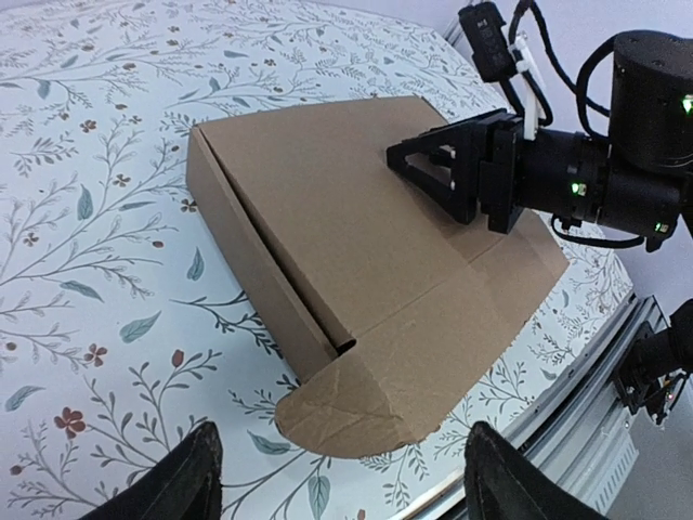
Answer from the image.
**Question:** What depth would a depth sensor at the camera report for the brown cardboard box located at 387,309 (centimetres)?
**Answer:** about 19.9 cm

